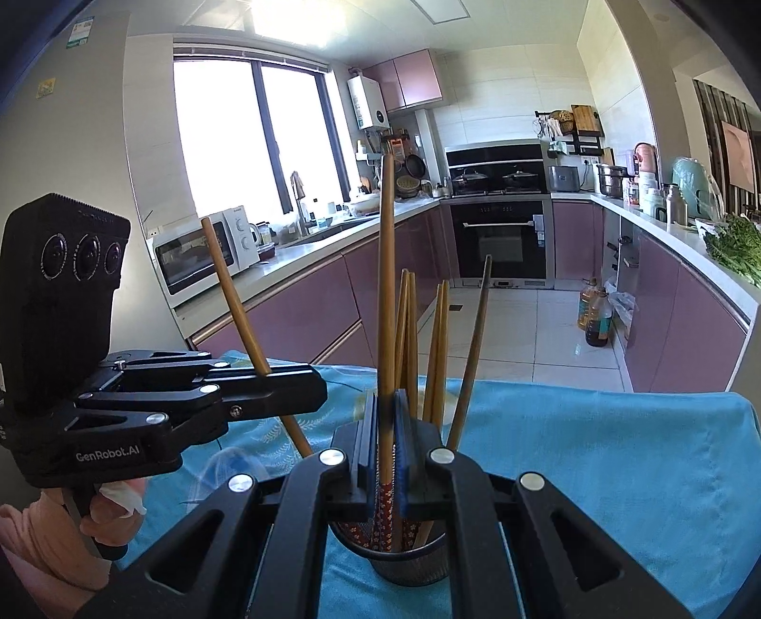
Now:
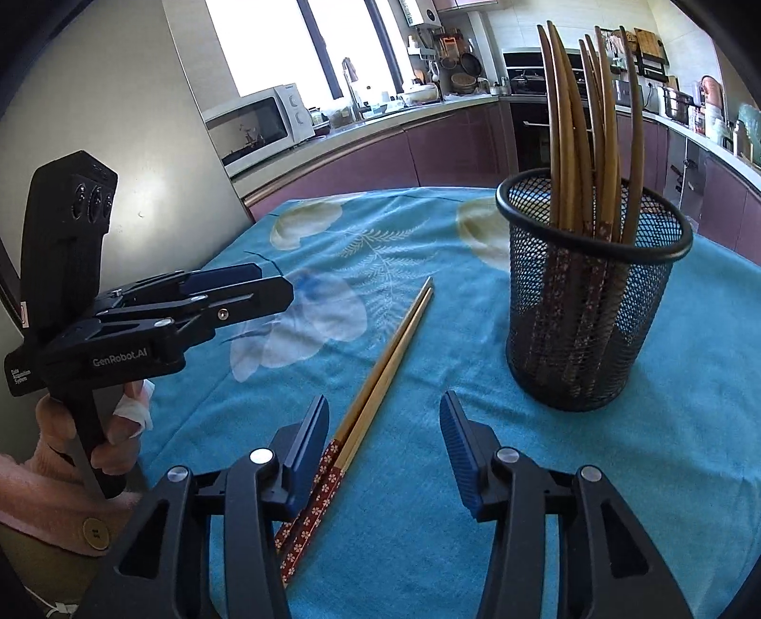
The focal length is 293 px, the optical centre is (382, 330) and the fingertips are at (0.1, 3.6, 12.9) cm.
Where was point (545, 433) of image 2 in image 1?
[386, 600]
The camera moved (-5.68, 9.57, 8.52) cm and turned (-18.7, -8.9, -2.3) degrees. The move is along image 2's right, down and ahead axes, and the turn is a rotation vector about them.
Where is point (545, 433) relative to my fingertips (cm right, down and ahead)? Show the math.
Same point in image 1: (386, 600)
Lens distortion: too large to triangulate
Estimated depth ≈ 12.3 cm
Right of the camera ≈ 8.1 cm
Down from the camera ≈ 5.1 cm
Offset = (right, down, depth) - fingertips = (8.1, 5.1, 12.3) - (0.1, 3.6, 12.9) = (8.0, 1.5, -0.6) cm
Would closing now pinch that exact spot? no
